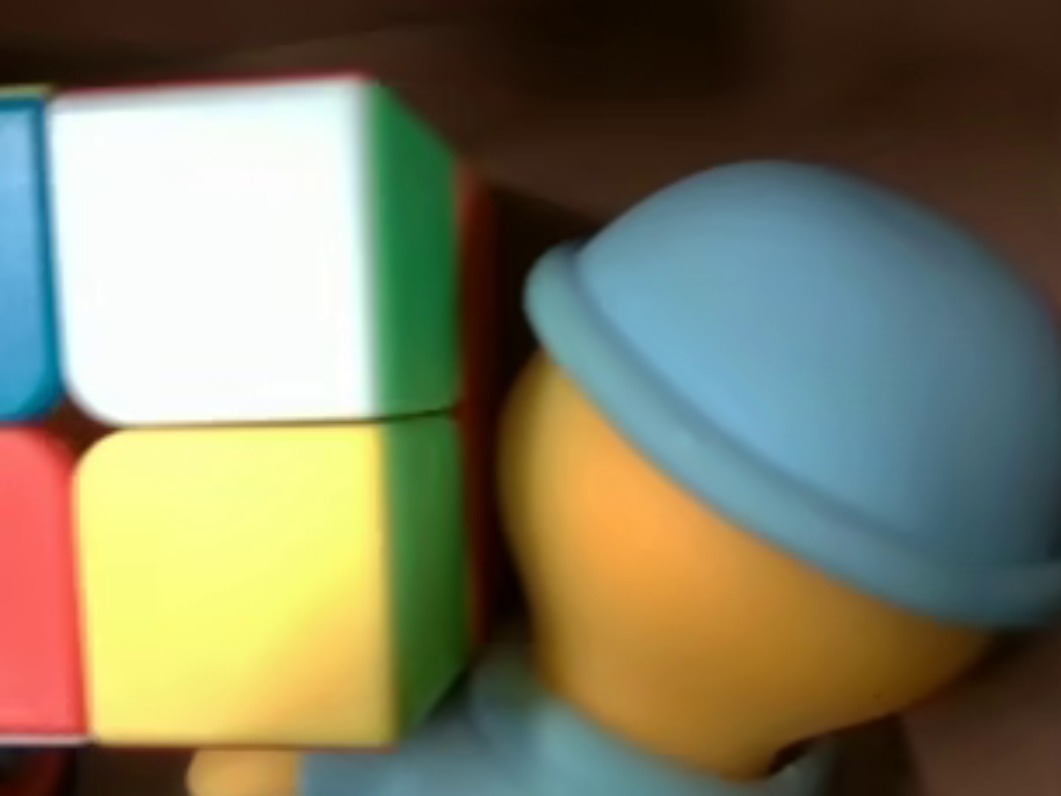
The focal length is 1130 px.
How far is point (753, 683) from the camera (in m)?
0.10
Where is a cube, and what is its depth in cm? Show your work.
Position in the image: (273, 575)
Endpoints: (264, 428), (282, 740)
Span in the image = √((282 - 264)² + (740 - 428)²) = 313 px
Real span ≈ 2.4 cm
Depth = focal length · real span / span in the image = 1130 · 2.4 / 313 = 8.7 cm
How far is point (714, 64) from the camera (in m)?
0.13
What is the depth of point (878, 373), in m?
0.09
